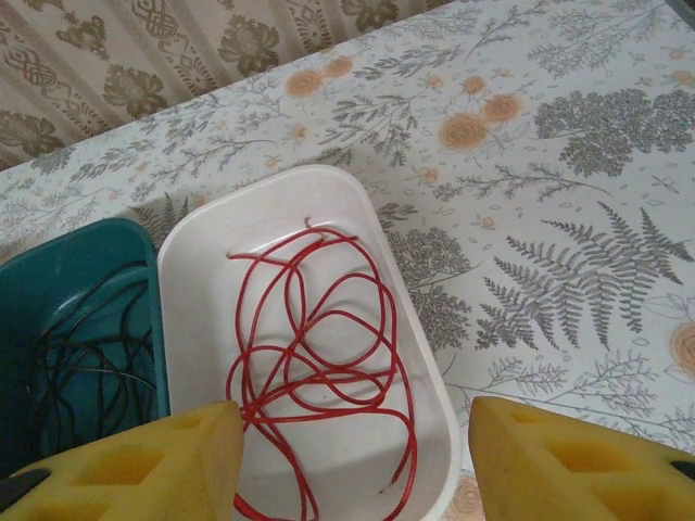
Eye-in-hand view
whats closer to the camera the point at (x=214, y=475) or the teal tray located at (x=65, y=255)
the point at (x=214, y=475)

